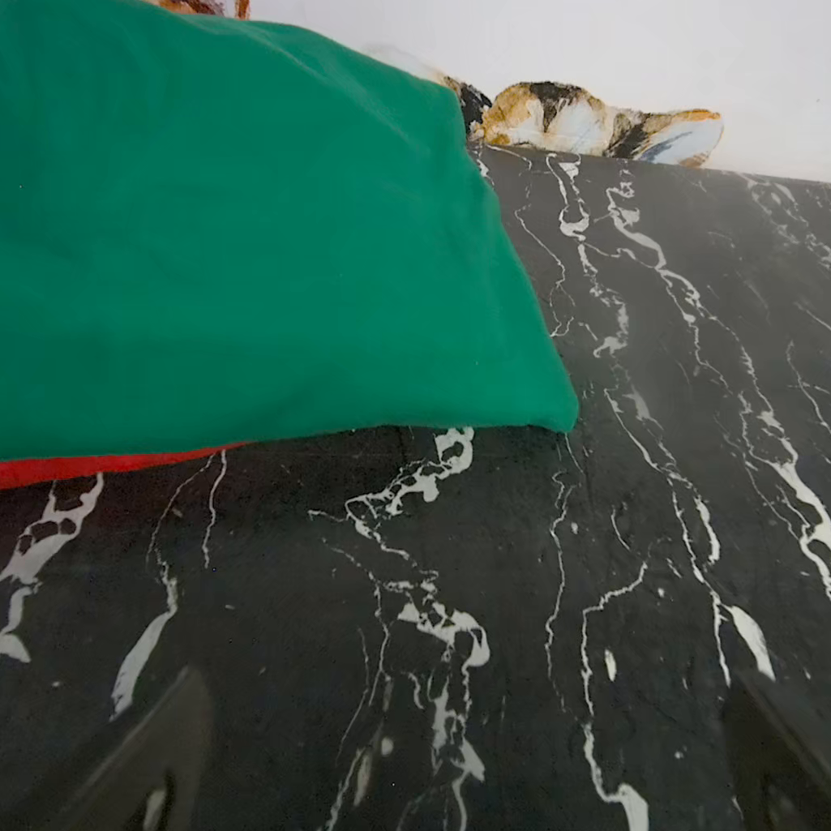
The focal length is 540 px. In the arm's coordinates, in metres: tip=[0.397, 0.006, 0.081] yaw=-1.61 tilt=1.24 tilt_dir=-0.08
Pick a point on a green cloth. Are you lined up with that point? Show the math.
Green cloth: at (212, 250)
Spot straight below the gripper: (434, 788)
Error right in the picture ≈ -0.087 m
Error up in the picture ≈ 0.131 m
Picture right, in the arm's axes = (cos(yaw), sin(yaw)) = (cos(-1.61), sin(-1.61)) = (-0.039, -0.999)
Picture up, in the arm's axes = (-sin(yaw), cos(yaw)) = (0.999, -0.039)
Move = error right × picture right + error up × picture up = -0.087 × (-0.039, -0.999) + 0.131 × (0.999, -0.039) = (0.134, 0.082) m
Goal = tip + move = (0.397, 0.006) + (0.134, 0.082) = (0.531, 0.088) m
Length of the move = √(0.134² + 0.082²) = 0.157 m
Lined up (within 0.02 m)? 0.157 ≥ 0.02, so no
